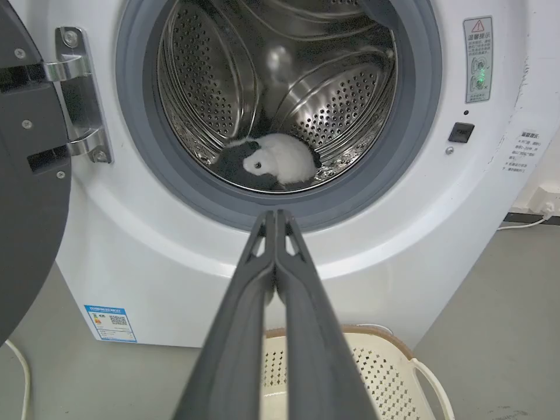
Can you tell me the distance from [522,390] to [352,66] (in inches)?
32.36

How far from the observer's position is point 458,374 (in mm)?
580

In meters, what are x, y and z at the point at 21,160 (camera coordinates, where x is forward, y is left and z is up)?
(0.266, 0.245, 0.047)

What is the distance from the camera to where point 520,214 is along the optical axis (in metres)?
1.020

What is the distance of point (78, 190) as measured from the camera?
370mm

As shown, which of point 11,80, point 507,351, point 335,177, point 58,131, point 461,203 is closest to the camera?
point 11,80

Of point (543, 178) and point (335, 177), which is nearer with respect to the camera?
point (335, 177)

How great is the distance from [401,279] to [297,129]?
19.43 inches

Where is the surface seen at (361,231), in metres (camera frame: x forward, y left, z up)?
(0.407, -0.118, -0.030)

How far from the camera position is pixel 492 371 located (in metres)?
0.592

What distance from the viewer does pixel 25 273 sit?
0.297 metres

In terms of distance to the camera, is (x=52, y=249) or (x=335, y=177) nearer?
(x=52, y=249)

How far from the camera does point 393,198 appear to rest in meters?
0.379

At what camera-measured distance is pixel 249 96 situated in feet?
2.434

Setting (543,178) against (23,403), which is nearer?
(23,403)

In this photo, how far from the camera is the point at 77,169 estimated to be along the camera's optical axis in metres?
0.354

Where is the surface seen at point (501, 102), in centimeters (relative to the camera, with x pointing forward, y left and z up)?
(30.4, -24.2, 11.8)

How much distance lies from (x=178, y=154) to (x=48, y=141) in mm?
160

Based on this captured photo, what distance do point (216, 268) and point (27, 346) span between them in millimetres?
450

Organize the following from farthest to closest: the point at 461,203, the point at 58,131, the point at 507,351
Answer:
the point at 507,351 → the point at 461,203 → the point at 58,131

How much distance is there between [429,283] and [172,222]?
0.402 m

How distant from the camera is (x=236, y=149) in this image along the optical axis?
555mm

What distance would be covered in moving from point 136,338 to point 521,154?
67.9cm
